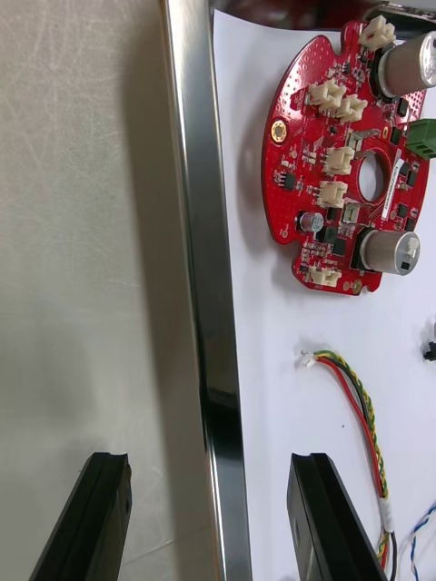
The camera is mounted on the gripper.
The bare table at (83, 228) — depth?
0.107 m
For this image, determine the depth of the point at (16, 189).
0.098 m
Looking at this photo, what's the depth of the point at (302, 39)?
0.126 m
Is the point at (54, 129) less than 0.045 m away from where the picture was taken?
no
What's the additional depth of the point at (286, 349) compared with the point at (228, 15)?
0.030 m
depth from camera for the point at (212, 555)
0.150 m
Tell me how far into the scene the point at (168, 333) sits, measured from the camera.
0.124 m
